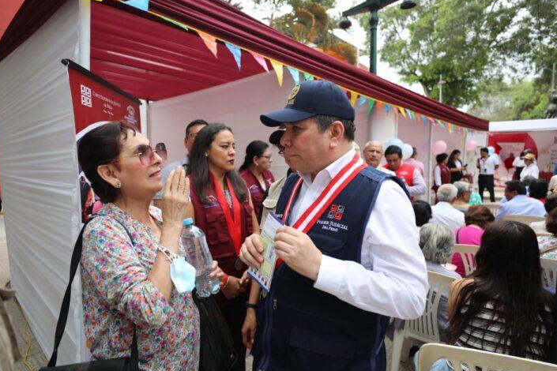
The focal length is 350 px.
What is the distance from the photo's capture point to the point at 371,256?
4.08 ft

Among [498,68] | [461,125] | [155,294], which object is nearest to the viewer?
[155,294]

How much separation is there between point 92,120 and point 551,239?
359 centimetres

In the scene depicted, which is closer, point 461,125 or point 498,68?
point 461,125

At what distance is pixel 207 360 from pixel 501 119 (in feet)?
190

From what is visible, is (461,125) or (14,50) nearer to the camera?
(14,50)

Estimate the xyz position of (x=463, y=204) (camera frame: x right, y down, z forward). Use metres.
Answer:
(2.40, 0.24, 4.56)

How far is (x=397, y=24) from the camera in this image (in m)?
21.0

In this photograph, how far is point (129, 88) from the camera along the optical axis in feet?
19.0

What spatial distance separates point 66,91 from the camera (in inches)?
84.1

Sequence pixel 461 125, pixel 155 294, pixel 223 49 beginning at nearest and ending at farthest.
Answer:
pixel 155 294
pixel 223 49
pixel 461 125

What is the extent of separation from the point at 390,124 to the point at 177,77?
3.62 m

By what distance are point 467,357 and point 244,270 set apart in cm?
131

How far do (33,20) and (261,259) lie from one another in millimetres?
2735

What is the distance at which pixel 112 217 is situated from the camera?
1.31 meters

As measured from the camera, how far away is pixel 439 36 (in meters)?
18.2

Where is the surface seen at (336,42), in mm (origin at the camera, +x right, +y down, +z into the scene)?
(3081, -7583, 18357)

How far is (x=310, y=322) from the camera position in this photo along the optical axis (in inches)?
49.8

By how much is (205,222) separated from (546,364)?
1729mm

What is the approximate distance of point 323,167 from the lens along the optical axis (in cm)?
137

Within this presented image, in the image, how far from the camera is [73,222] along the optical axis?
2.18 metres

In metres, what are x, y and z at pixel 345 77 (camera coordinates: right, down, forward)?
(0.83, -1.34, 4.31)
